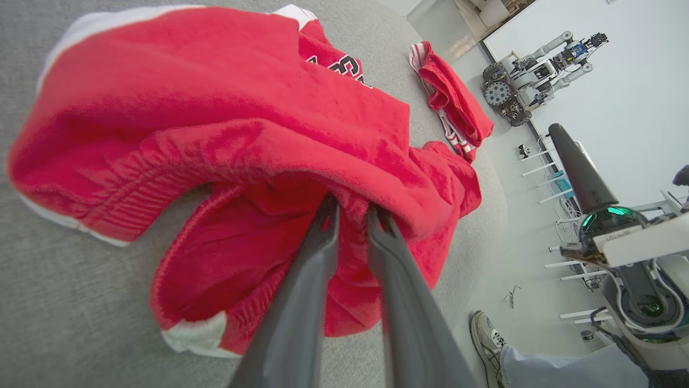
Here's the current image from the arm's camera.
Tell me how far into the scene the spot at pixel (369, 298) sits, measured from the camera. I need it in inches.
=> 4.7 in from the camera.
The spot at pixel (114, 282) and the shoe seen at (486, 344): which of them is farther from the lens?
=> Farther: the shoe seen at (486, 344)
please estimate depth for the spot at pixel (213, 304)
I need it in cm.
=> 11.1 cm.
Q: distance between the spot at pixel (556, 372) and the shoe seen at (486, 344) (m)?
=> I'd say 0.228 m.
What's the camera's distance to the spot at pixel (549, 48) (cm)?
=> About 242.5 cm.
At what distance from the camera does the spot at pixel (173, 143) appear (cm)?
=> Around 8.7 cm.
